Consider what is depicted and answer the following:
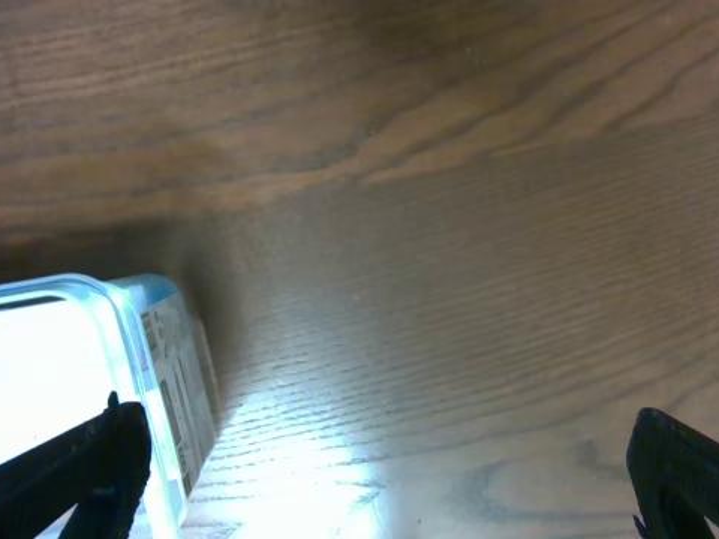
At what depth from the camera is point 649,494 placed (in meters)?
0.086

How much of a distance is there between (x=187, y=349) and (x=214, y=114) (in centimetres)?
12.8

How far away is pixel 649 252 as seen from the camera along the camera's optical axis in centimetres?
27.7

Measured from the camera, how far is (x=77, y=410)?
227 millimetres

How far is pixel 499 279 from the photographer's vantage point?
0.279 metres

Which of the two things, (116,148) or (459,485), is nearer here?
(116,148)

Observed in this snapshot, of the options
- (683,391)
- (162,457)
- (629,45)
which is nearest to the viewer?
(162,457)

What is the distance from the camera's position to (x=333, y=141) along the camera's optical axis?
27.1 cm

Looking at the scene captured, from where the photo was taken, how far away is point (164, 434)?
0.686ft

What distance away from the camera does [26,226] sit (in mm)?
277

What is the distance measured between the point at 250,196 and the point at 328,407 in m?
0.130

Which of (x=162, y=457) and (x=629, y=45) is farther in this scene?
(x=629, y=45)

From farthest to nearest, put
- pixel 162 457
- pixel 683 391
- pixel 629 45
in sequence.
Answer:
1. pixel 683 391
2. pixel 629 45
3. pixel 162 457

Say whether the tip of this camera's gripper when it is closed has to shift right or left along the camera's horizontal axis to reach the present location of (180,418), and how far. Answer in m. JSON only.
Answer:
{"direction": "left", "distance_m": 0.088}

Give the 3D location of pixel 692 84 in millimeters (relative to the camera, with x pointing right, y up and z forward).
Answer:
(192, 107, 266)

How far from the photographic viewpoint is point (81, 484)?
7.8 cm

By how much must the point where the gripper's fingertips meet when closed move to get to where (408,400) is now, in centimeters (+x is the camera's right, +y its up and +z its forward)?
(2.4, -4.3, 19.2)

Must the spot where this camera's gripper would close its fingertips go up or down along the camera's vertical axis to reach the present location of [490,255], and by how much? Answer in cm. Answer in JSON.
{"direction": "up", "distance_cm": 4.3}

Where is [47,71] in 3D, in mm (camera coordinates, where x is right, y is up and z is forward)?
(-167, 107, 268)

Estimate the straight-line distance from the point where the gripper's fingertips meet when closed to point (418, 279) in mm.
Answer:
189

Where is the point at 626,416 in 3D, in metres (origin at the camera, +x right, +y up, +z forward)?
(0.164, -0.091, 0.288)

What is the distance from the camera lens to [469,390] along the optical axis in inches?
11.27

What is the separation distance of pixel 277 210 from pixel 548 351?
179 mm

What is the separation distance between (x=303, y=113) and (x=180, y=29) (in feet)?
0.257

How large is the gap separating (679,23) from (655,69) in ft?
0.095

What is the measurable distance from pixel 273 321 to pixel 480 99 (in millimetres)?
171
